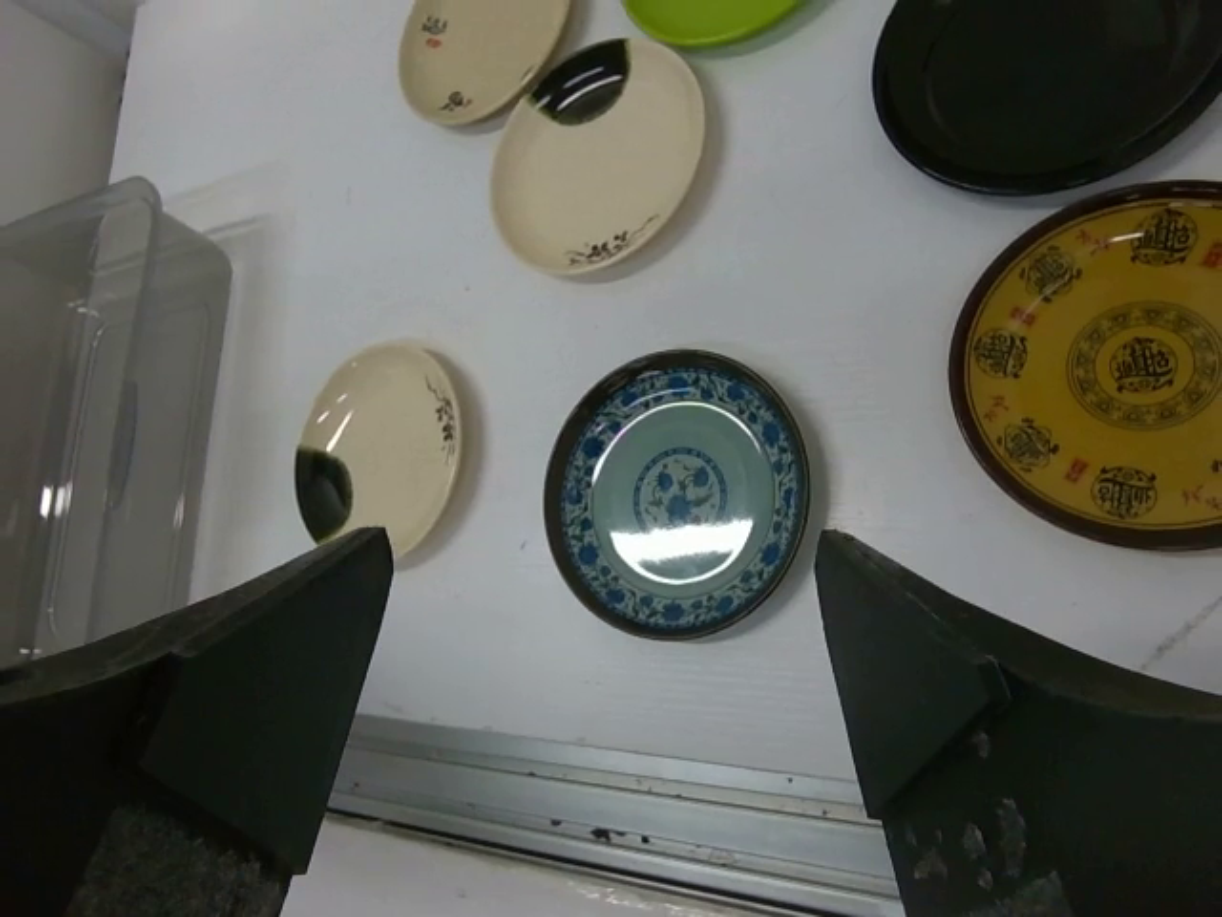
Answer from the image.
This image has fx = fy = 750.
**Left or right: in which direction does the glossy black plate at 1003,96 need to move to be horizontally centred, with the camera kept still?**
Left.

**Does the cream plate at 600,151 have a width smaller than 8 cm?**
No.

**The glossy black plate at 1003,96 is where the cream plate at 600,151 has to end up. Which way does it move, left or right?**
Right.

